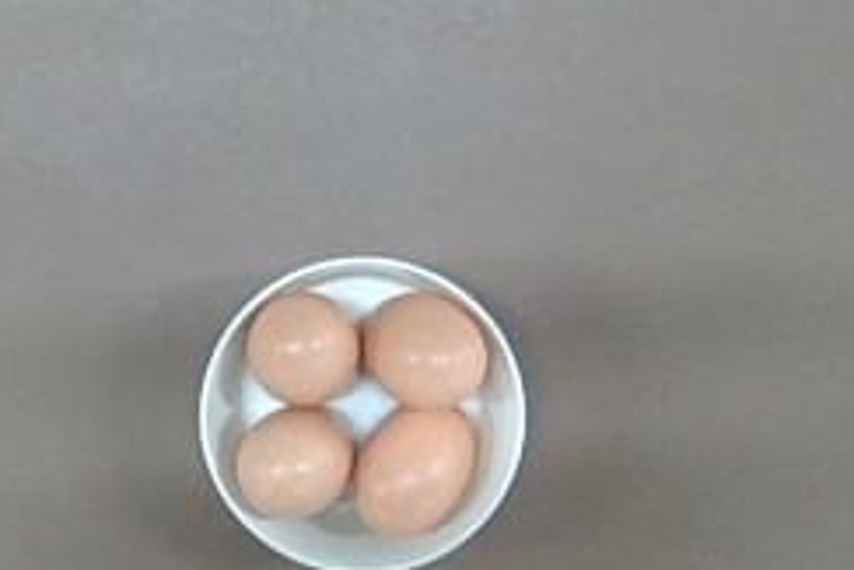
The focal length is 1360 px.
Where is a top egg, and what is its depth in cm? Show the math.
Location: (302, 347)
Endpoints: (246, 347), (358, 347)
Span in pixels = 358 - 246 = 112 px
True span ≈ 4.1 cm
Depth = focal length · true span / span in pixels = 1360 · 4.1 / 112 = 49.8 cm
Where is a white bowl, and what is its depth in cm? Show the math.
Location: (341, 543)
Endpoints: (201, 416), (523, 416)
Span in pixels = 523 - 201 = 322 px
True span ≈ 12.0 cm
Depth = focal length · true span / span in pixels = 1360 · 12.0 / 322 = 50.7 cm
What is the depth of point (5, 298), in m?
0.544
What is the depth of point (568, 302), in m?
0.540
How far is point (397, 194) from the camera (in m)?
0.536
